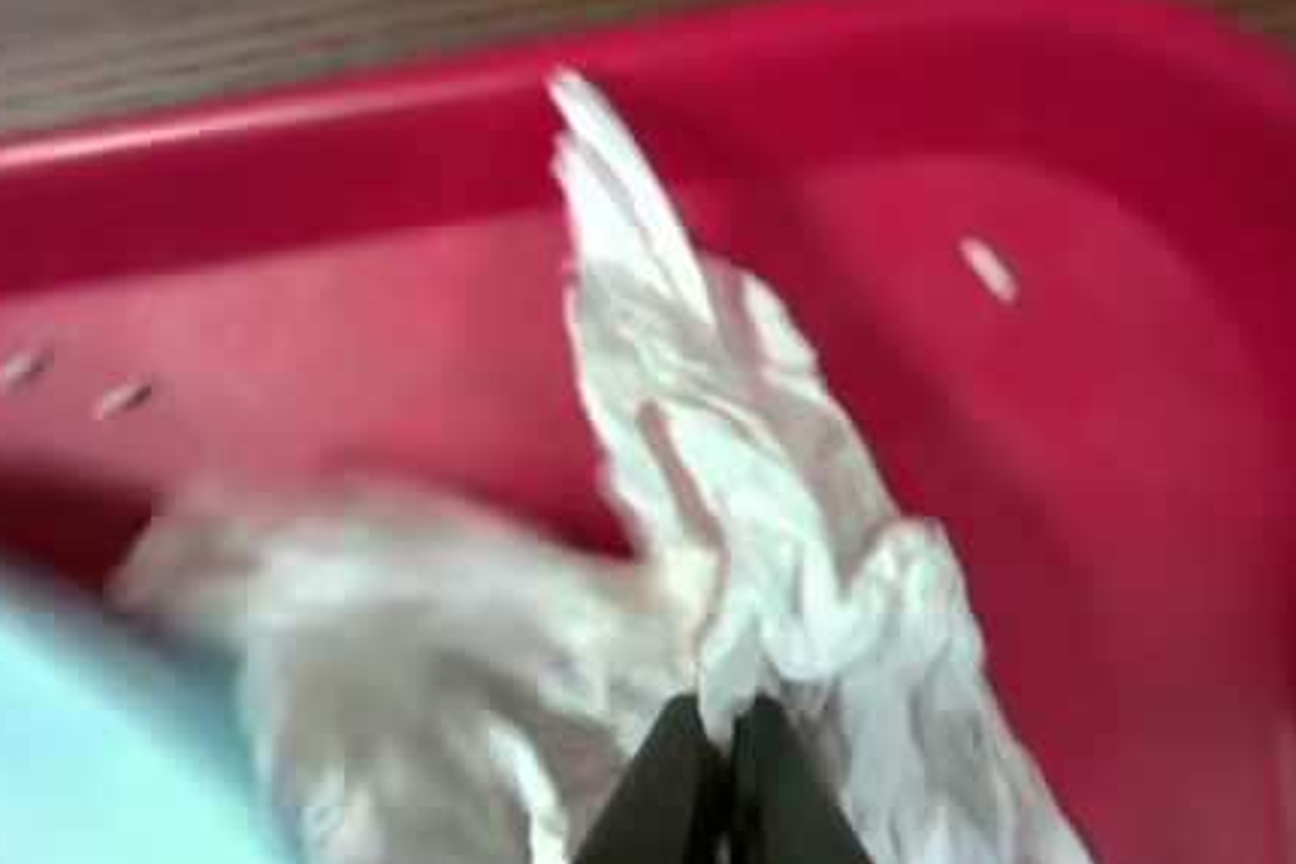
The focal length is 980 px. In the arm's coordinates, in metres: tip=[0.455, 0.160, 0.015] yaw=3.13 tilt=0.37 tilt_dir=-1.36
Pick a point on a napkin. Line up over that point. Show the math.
Napkin: pixel (732, 536)
Where the gripper would land: (731, 690)
Error right in the image ≈ 0.002 m
Error up in the image ≈ 0.020 m
Image right, in the arm's axes = (cos(yaw), sin(yaw)) = (cos(3.13), sin(3.13)) = (-1.000, 0.012)
Image up, in the arm's axes = (-sin(yaw), cos(yaw)) = (-0.012, -1.000)
Move = error right · image right + error up · image up = 0.002 · (-1.000, 0.012) + 0.020 · (-0.012, -1.000) = (-0.002, -0.020) m
Goal = tip + move = (0.455, 0.160) + (-0.002, -0.020) = (0.453, 0.140) m
Length of the move = √((-0.002)² + (-0.020)²) = 0.02010 m
Lined up before the move (within 0.02 m)? 0.02010 ≥ 0.02, so no
